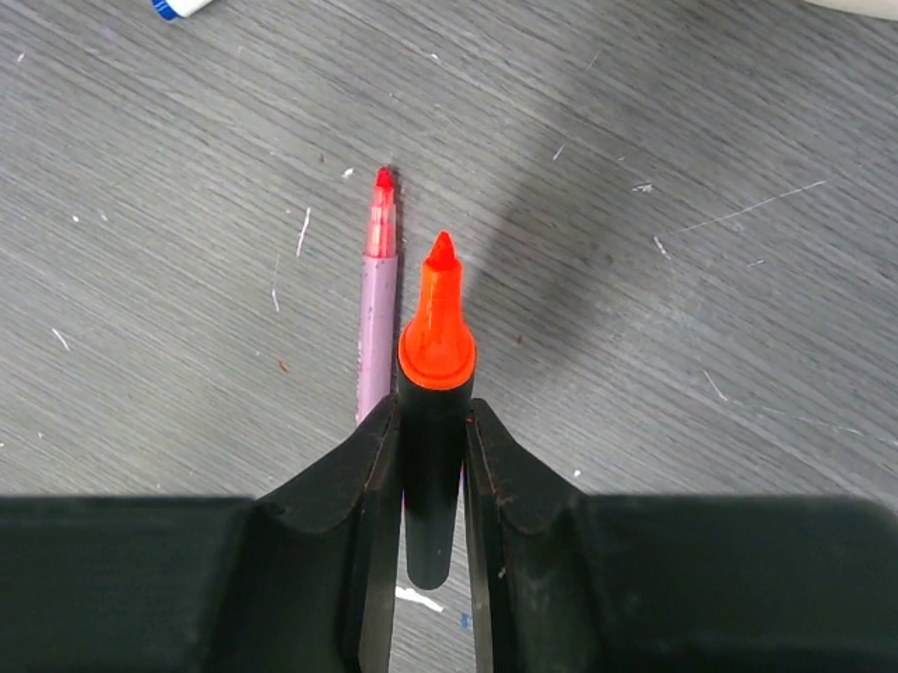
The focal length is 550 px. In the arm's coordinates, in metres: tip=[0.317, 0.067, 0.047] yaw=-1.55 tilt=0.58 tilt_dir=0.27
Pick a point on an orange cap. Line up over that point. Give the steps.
Orange cap: pixel (438, 349)
Going straight down, the gripper lands at: (433, 408)
Gap right in the picture ≈ 0.008 m
Gap up in the picture ≈ 0.028 m
Picture right, in the arm's axes = (cos(yaw), sin(yaw)) = (cos(-1.55), sin(-1.55)) = (0.021, -1.000)
Picture up, in the arm's axes = (-sin(yaw), cos(yaw)) = (1.000, 0.021)
Move = gap right × picture right + gap up × picture up = 0.008 × (0.021, -1.000) + 0.028 × (1.000, 0.021) = (0.028, -0.007) m
New position = tip + move = (0.317, 0.067) + (0.028, -0.007) = (0.345, 0.060) m
Length of the move = √(0.028² + (-0.007)²) = 0.029 m
Already lined up (within 0.02 m)? 0.029 ≥ 0.02, so no
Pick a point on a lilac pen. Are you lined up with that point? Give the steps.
Lilac pen: pixel (382, 262)
Going straight down, the gripper lands at: (433, 408)
Gap right in the picture ≈ -0.019 m
Gap up in the picture ≈ 0.034 m
Picture right, in the arm's axes = (cos(yaw), sin(yaw)) = (cos(-1.55), sin(-1.55)) = (0.021, -1.000)
Picture up, in the arm's axes = (-sin(yaw), cos(yaw)) = (1.000, 0.021)
Move = gap right × picture right + gap up × picture up = -0.019 × (0.021, -1.000) + 0.034 × (1.000, 0.021) = (0.034, 0.020) m
New position = tip + move = (0.317, 0.067) + (0.034, 0.020) = (0.351, 0.087) m
Length of the move = √(0.034² + 0.020²) = 0.039 m
Lined up (within 0.02 m)? 0.039 ≥ 0.02, so no
